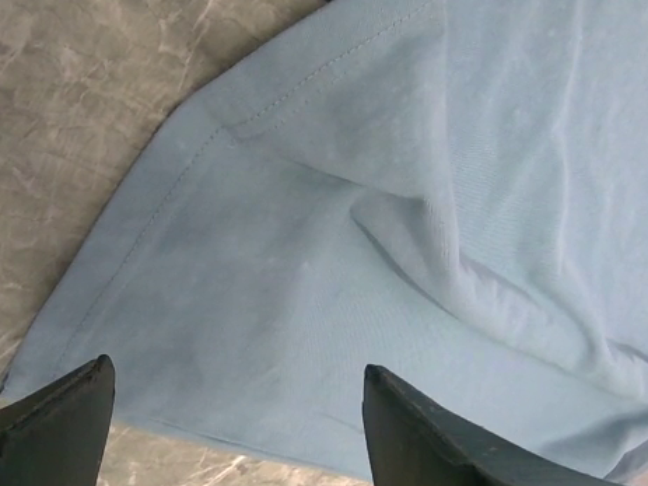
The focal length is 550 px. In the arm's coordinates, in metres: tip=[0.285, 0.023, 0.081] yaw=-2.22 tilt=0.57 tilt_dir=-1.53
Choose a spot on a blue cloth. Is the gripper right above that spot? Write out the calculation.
Blue cloth: pixel (445, 186)
Spot straight below the gripper: (157, 266)
Error right in the picture: about 0.099 m
Error up in the picture: about 0.029 m
Picture right, in the arm's axes = (cos(yaw), sin(yaw)) = (cos(-2.22), sin(-2.22)) = (-0.605, -0.797)
Picture up, in the arm's axes = (-sin(yaw), cos(yaw)) = (0.797, -0.605)
Move = error right * picture right + error up * picture up = 0.099 * (-0.605, -0.797) + 0.029 * (0.797, -0.605) = (-0.037, -0.096) m
Target = tip + move = (0.285, 0.023) + (-0.037, -0.096) = (0.248, -0.073) m
Distance to move = sqrt((-0.037)^2 + (-0.096)^2) = 0.103 m
Lined up (within 0.02 m)? 0.103 >= 0.02, so no
